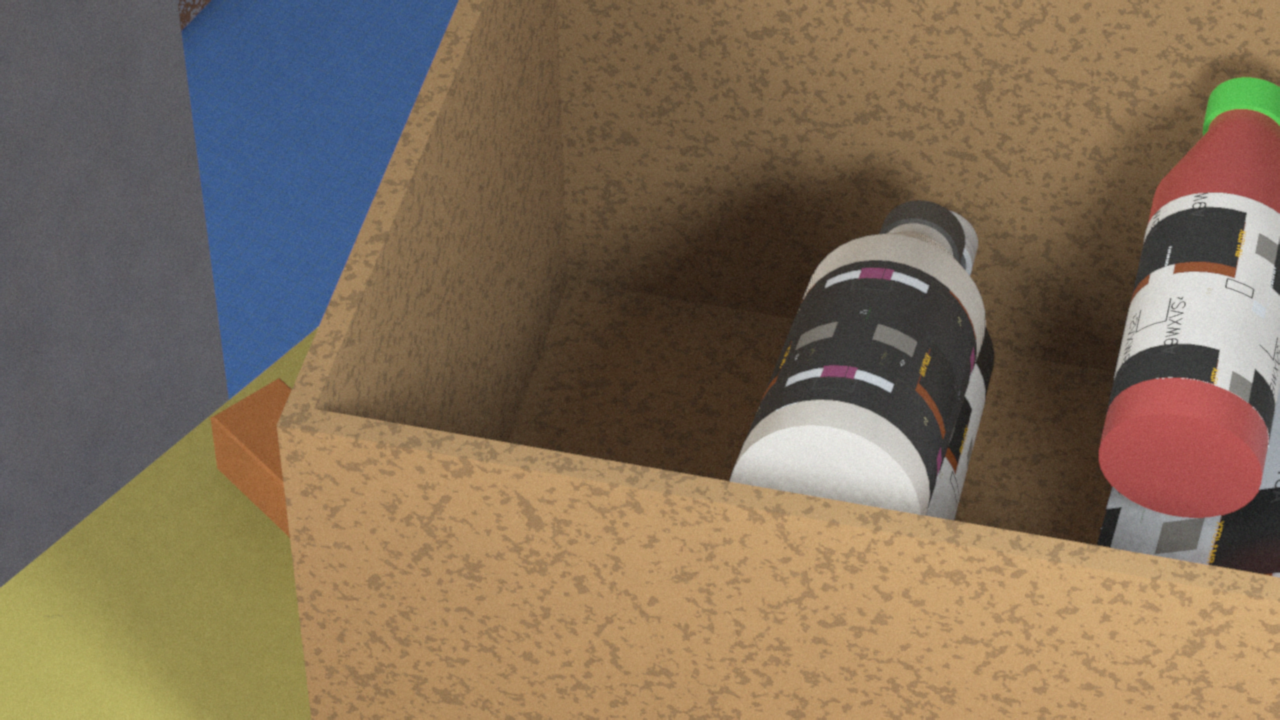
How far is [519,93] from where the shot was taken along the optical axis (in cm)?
141.6

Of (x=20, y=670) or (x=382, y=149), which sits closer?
(x=20, y=670)

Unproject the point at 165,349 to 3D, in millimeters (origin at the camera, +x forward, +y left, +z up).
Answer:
(2083, 250, 6)

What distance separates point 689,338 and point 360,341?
301 mm

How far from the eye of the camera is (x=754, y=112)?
4.814ft

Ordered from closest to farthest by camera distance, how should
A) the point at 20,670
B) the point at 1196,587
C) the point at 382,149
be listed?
the point at 1196,587, the point at 20,670, the point at 382,149

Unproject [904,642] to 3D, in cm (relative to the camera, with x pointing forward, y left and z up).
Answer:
(120.6, -8.1, -8.6)

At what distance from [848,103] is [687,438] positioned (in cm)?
14.4

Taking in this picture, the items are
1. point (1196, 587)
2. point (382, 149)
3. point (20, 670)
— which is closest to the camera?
point (1196, 587)

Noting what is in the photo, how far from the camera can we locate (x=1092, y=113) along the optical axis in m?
1.427

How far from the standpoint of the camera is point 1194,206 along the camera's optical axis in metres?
1.306

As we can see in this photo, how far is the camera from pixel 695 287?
1.541m

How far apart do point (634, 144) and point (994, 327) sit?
0.156 m

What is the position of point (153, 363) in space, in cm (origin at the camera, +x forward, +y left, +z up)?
(207.7, 25.6, -0.2)

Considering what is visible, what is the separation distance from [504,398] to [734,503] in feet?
1.009

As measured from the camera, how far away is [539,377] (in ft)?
4.986

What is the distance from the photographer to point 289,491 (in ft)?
4.026

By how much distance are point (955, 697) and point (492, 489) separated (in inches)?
6.18

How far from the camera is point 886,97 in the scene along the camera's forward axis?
56.92 inches

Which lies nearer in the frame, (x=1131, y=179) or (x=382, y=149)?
(x=1131, y=179)

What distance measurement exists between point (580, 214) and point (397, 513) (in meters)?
0.327

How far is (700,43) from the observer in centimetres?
144.9
